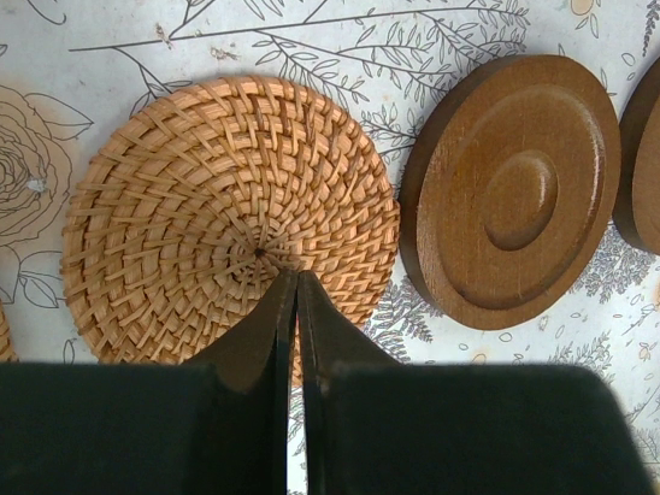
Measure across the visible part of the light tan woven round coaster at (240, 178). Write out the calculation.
True size: about 9.9 cm
Edges: (63, 249), (386, 180)
Size in the image = sqrt((386 - 63)^2 + (249 - 180)^2) = 330 px
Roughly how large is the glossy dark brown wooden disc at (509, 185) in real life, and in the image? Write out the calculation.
True size: about 10.4 cm
Edges: (447, 312), (572, 61)
Size in the image = sqrt((572 - 447)^2 + (312 - 61)^2) = 280 px
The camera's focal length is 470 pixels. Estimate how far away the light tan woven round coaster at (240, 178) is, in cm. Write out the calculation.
Distance = focal length * true size / size in the image = 470 * 9.9 / 330 = 14.1 cm
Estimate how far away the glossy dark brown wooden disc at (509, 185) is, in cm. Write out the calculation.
Distance = focal length * true size / size in the image = 470 * 10.4 / 280 = 17.5 cm
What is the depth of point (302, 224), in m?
0.149
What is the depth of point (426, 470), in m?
0.030
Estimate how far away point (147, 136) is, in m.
0.123
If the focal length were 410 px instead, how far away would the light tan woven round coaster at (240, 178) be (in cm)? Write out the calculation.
Distance = focal length * true size / size in the image = 410 * 9.9 / 330 = 12.3 cm
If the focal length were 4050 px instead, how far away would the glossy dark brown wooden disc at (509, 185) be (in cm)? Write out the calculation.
Distance = focal length * true size / size in the image = 4050 * 10.4 / 280 = 150.4 cm
